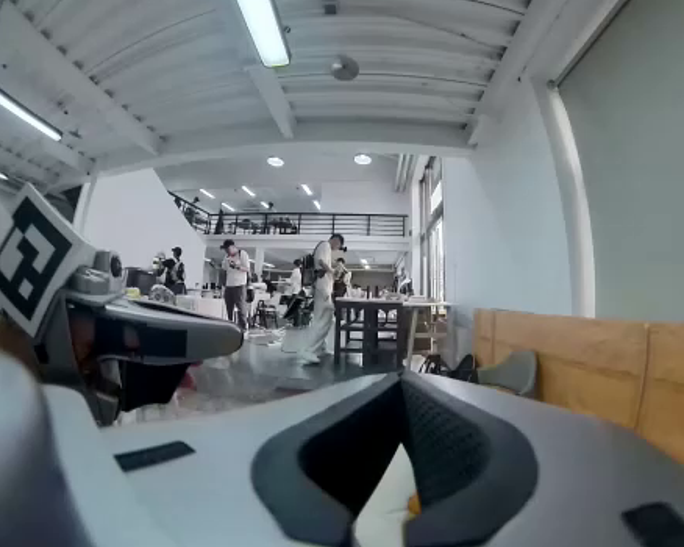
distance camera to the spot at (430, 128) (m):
2.10
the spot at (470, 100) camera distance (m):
1.63
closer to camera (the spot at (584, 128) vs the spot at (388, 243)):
spot at (584, 128)
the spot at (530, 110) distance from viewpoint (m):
1.05
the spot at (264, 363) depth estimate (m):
2.90
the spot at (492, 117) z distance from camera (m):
1.55
